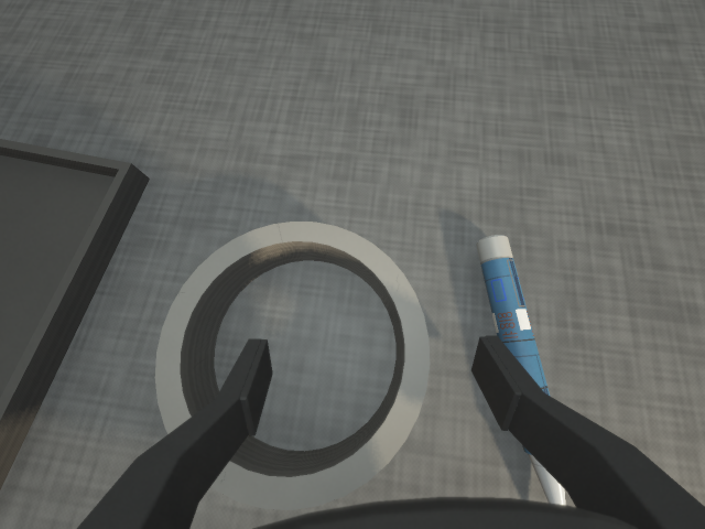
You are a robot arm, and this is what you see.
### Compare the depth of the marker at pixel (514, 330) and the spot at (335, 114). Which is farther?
the spot at (335, 114)

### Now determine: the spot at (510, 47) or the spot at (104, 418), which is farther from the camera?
the spot at (510, 47)

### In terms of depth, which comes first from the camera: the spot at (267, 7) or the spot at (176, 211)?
the spot at (176, 211)

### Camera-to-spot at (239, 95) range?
roughly 16.1 cm

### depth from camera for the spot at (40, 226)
roughly 13.7 cm

